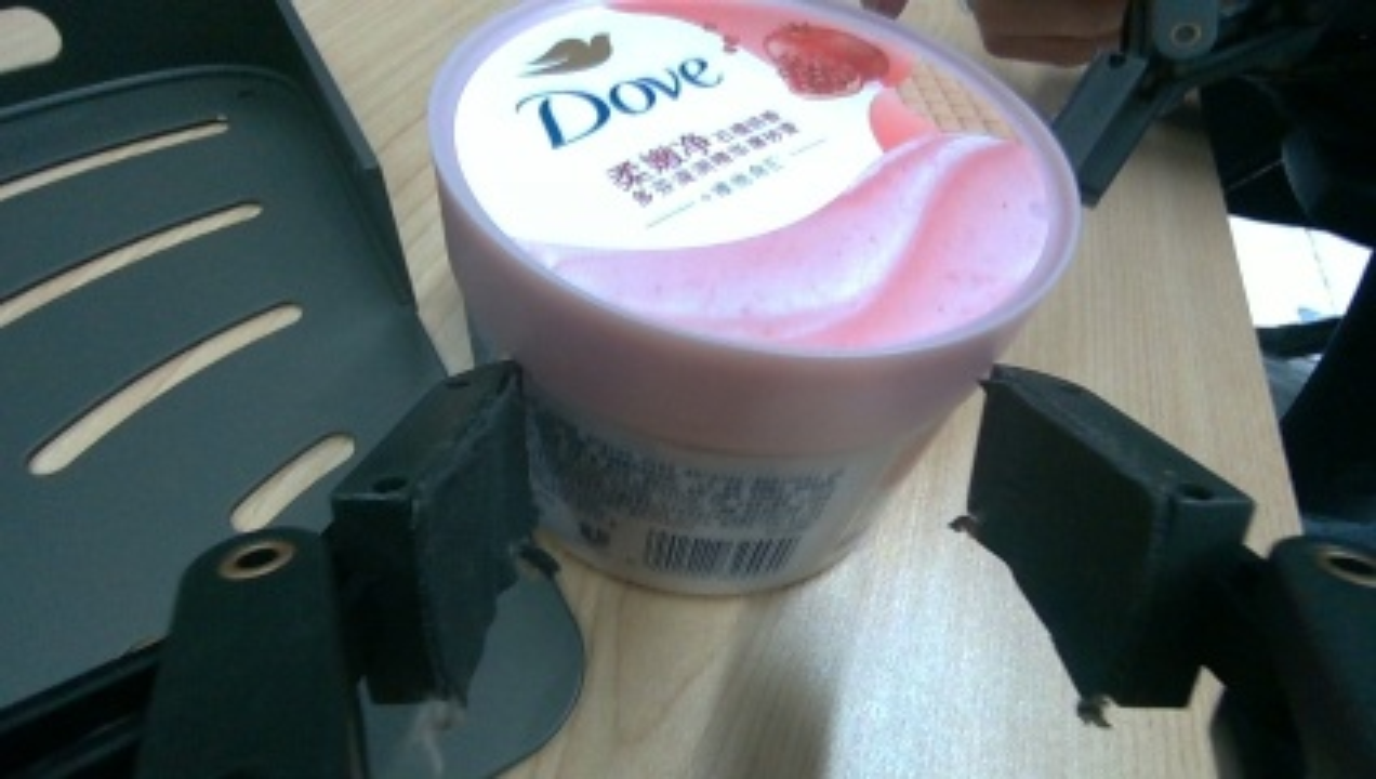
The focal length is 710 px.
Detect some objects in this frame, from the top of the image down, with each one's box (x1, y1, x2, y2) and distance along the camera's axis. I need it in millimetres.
pink Dove tub: [428, 0, 1077, 594], 89 mm
dark gray plastic rack: [0, 0, 578, 776], 123 mm

